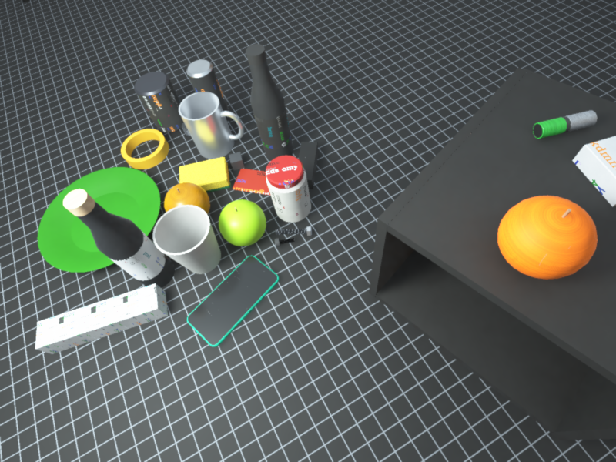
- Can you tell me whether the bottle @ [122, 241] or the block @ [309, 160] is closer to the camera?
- the bottle
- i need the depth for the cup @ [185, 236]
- 0.646 metres
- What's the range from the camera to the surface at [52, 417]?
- 0.552 metres
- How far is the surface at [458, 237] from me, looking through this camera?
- 0.383 metres
